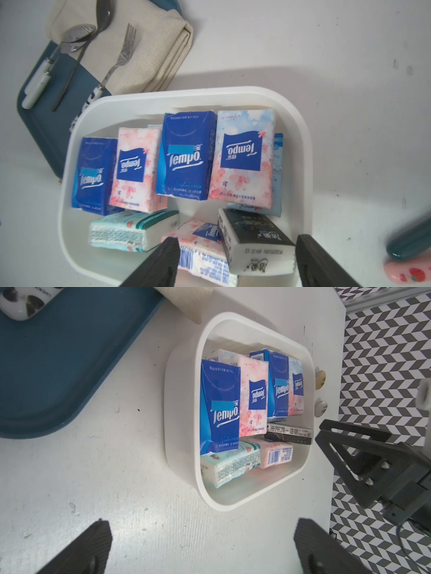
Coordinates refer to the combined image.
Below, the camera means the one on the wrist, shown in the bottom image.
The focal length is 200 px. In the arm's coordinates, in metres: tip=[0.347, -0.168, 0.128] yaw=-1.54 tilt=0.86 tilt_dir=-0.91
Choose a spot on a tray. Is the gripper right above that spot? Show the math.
Tray: pixel (13, 358)
Going straight down, the gripper lands at: (104, 469)
Offset right in the image ≈ -0.060 m
Offset up in the image ≈ 0.080 m
Image right, in the arm's axes = (cos(yaw), sin(yaw)) = (cos(-1.54), sin(-1.54)) = (0.031, -1.000)
Image up, in the arm's axes = (-sin(yaw), cos(yaw)) = (1.000, 0.031)
Move = offset right × image right + offset up × image up = -0.060 × (0.031, -1.000) + 0.080 × (1.000, 0.031) = (0.078, 0.062) m
Target = tip + move = (0.347, -0.168) + (0.078, 0.062) = (0.425, -0.106) m
Distance to move = √(0.078² + 0.062²) = 0.100 m
Lined up (within 0.02 m)? 0.100 ≥ 0.02, so no
